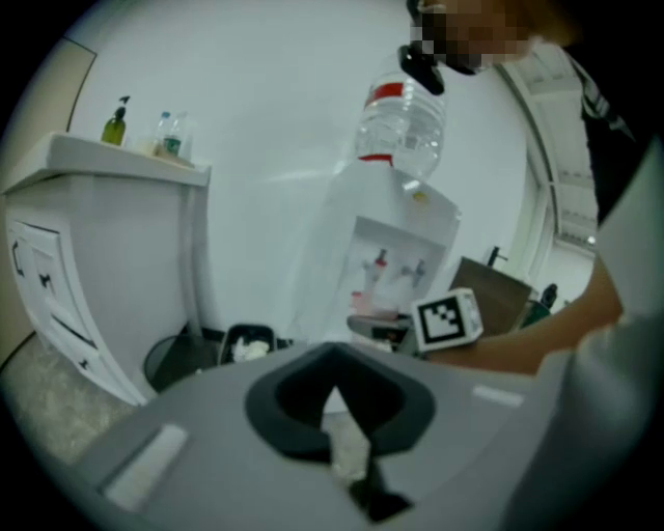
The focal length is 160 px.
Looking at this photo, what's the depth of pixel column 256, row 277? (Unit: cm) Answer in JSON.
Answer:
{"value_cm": 58.7}
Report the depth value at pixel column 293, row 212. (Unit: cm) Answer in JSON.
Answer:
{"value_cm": 53.9}
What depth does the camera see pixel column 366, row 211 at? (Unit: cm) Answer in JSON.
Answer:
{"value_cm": 25.9}
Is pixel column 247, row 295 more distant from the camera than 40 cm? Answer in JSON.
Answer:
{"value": true}
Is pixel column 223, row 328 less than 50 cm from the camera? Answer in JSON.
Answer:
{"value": false}
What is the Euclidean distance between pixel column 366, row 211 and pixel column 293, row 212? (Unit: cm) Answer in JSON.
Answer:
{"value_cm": 35.9}
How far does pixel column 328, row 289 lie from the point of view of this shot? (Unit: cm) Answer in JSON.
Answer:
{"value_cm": 30.9}
